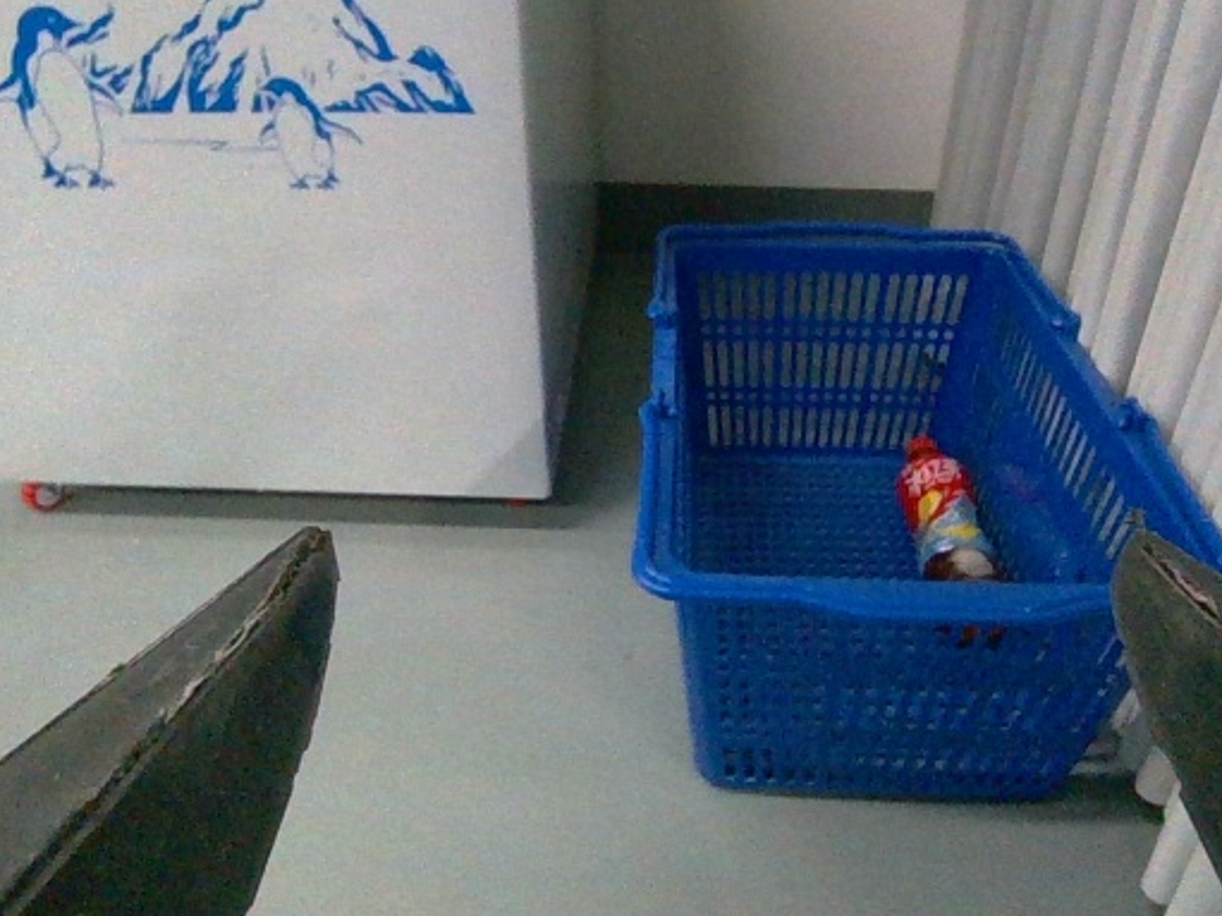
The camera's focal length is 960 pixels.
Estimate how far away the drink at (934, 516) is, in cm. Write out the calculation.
Real size ≈ 6.1 cm
Opposite edges: (909, 525), (975, 502)
Apparent size = √((975 - 909)² + (525 - 502)²) = 70 px
Depth = focal length × real size / apparent size = 960 × 6.1 / 70 = 83.7 cm
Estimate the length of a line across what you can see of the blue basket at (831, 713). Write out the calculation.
Real size ≈ 34.1 cm
Opposite edges: (639, 501), (1217, 528)
Apparent size = √((1217 - 639)² + (528 - 501)²) = 579 px
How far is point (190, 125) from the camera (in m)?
0.697
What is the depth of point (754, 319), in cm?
93.6
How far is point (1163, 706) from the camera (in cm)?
9.1
